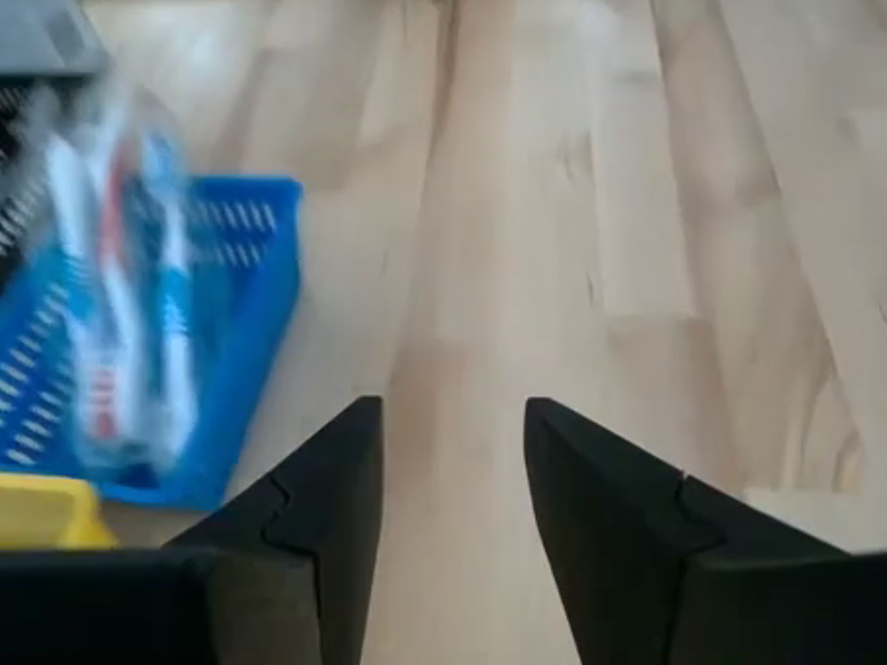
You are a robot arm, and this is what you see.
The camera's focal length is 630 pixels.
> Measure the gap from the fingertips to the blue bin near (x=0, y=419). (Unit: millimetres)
232
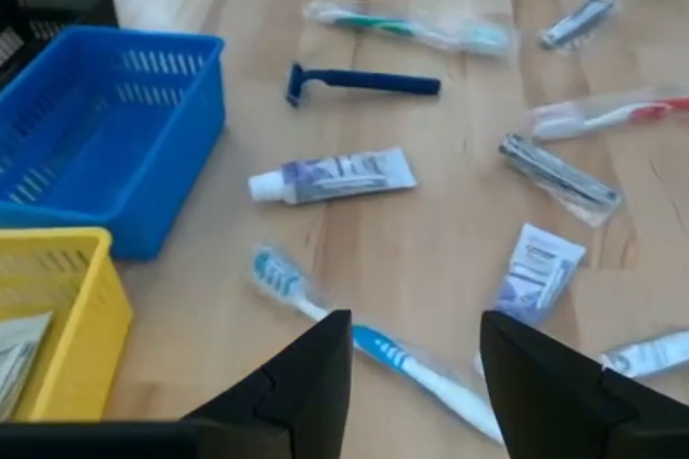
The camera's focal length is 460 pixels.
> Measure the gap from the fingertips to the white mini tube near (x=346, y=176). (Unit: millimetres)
187
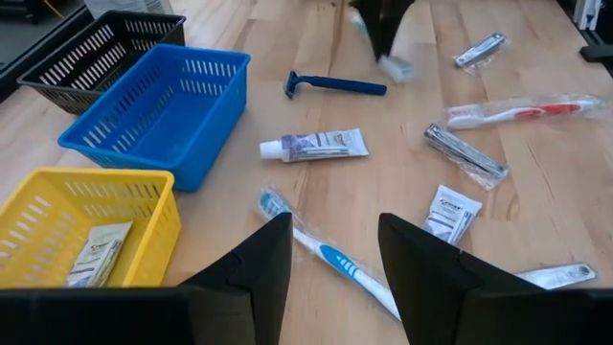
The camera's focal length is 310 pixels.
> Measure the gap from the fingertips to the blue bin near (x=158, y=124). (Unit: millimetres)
291
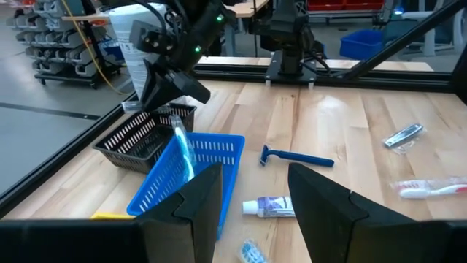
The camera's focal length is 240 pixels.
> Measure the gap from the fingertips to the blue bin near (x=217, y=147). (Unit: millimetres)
264
